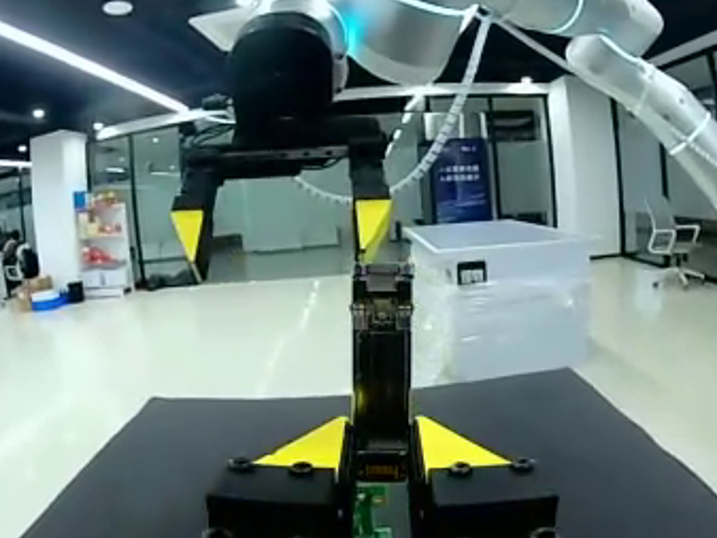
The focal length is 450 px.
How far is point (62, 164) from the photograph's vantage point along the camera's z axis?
5.113 meters

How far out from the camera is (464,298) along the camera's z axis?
2308mm

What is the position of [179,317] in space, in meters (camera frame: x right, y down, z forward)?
(-1.799, 0.497, 4.242)

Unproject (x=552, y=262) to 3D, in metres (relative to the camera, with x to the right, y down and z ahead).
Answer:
(1.070, -0.031, 2.323)

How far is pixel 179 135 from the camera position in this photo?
565.1 cm

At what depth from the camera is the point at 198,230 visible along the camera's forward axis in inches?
9.81

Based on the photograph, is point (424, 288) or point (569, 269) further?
point (424, 288)

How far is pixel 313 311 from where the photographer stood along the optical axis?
4188 millimetres

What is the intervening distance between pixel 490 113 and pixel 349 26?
5.514 meters

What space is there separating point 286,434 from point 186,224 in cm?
39.2

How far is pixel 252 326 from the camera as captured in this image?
3835 millimetres

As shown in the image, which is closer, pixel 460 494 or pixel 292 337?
pixel 460 494

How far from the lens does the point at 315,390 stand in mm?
2491

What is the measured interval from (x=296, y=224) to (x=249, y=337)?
7.755ft

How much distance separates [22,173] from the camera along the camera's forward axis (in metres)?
5.316

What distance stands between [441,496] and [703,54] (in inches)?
203.73

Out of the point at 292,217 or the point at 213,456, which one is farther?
the point at 292,217

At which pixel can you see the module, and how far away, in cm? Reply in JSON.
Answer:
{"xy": [379, 343], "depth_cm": 11.2}
